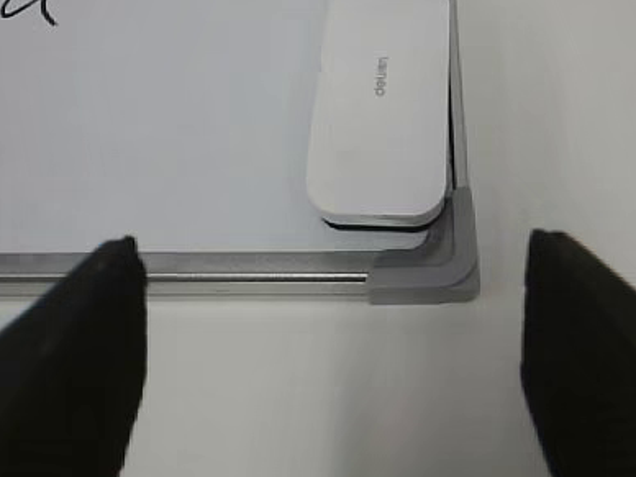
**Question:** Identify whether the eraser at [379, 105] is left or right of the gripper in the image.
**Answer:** Right

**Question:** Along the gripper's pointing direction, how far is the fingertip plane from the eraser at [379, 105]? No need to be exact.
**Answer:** 25 cm

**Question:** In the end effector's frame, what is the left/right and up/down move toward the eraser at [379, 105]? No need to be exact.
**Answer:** Right 3 cm, down 8 cm

